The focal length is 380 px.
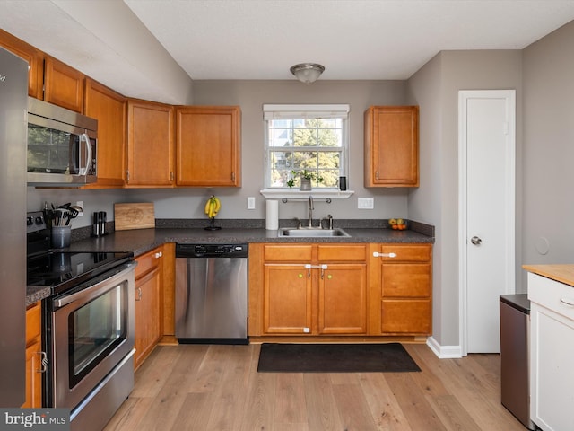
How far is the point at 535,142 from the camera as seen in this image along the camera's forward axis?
2842 millimetres

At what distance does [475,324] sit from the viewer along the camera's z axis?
120 inches

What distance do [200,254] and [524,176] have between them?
2.66m

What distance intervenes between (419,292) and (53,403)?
104 inches

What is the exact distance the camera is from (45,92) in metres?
2.07

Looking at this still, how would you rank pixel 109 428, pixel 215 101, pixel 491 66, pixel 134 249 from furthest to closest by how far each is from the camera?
pixel 215 101, pixel 491 66, pixel 134 249, pixel 109 428

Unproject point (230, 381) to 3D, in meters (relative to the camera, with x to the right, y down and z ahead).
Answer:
(-0.39, 1.15, 2.64)

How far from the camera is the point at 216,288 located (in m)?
3.16

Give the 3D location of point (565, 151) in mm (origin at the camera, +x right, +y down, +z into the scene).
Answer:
(1877, -432, 2564)

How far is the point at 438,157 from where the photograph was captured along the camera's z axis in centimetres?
305

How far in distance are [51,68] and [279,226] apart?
91.4 inches

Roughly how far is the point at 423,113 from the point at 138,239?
264 cm

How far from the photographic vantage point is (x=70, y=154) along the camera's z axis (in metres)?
2.16

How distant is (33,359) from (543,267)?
2497 millimetres

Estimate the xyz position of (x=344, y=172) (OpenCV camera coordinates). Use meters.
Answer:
(0.59, -0.44, 3.90)

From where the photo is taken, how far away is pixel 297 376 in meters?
2.71

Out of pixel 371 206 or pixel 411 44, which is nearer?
pixel 411 44

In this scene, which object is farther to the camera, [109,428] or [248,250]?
[248,250]

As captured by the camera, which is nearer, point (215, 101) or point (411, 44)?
point (411, 44)

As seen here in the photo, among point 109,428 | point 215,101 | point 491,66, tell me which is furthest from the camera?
point 215,101

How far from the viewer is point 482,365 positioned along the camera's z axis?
287 centimetres

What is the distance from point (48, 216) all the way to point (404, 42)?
9.23 ft

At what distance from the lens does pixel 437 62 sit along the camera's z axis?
309 centimetres
